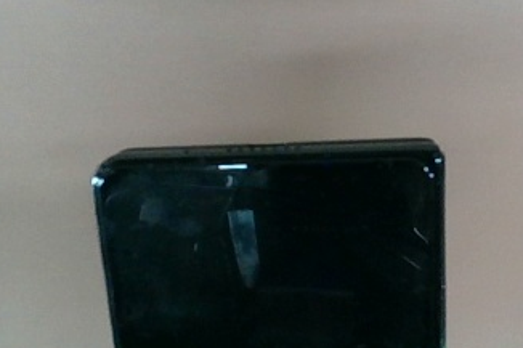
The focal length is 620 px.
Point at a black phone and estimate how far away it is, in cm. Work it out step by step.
Location: (275, 271)
Edges: (116, 343), (443, 343)
Size in pixels = 443 − 116 = 327 px
True size ≈ 6.9 cm
Distance = focal length × true size / size in pixels = 620 × 6.9 / 327 = 13.1 cm
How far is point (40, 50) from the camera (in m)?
0.284
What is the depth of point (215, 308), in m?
0.127
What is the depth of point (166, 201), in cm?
12.2
